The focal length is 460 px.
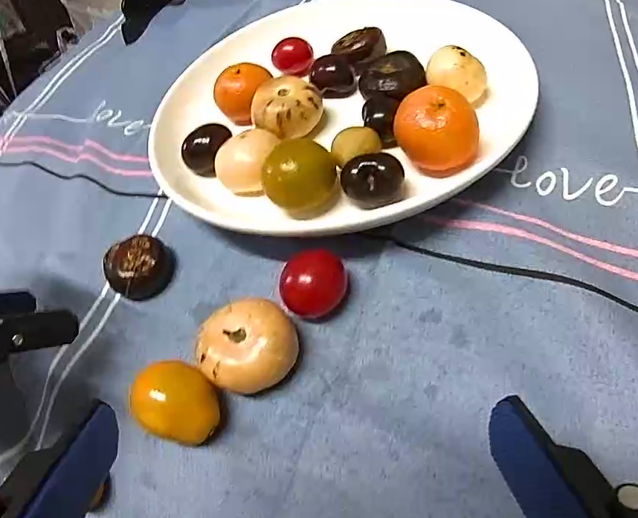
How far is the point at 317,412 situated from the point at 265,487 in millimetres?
40

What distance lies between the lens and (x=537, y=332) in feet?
0.60

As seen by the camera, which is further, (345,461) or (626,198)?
(626,198)

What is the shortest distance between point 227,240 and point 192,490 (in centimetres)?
14.3

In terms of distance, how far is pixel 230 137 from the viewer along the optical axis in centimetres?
27.6

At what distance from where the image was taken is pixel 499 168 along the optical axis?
0.24m

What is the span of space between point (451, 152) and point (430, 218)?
0.119 feet

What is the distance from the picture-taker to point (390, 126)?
252 millimetres

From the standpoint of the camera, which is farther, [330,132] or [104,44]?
[104,44]

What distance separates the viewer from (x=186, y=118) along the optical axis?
0.32m

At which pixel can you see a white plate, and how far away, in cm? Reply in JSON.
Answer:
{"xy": [505, 41], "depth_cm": 26.5}

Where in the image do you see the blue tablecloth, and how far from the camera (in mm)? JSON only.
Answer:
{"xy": [460, 421], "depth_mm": 172}

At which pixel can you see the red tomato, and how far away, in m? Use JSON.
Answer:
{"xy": [312, 283], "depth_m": 0.206}

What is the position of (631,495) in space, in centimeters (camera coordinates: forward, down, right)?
(6.2, 4.4, 5.9)

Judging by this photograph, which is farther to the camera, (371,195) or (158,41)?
(158,41)

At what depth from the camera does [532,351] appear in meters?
0.18

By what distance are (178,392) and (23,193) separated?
301 millimetres

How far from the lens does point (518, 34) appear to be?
0.30 m

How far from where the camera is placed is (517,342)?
18.3 centimetres

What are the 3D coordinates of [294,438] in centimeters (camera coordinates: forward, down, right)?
(18.6, 7.7, -1.0)
